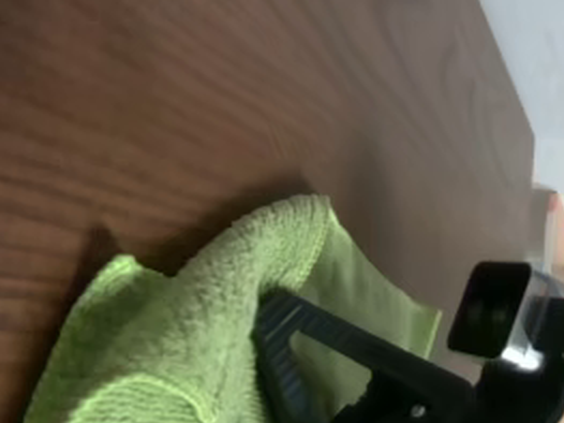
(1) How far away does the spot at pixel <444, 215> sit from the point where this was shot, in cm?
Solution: about 51 cm
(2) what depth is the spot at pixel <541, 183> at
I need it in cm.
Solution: about 129 cm
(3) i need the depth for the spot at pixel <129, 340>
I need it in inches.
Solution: about 7 in
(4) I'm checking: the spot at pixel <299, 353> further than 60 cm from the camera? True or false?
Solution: false
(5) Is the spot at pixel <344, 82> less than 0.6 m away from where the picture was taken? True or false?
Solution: true
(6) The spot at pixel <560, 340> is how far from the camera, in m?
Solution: about 0.25 m
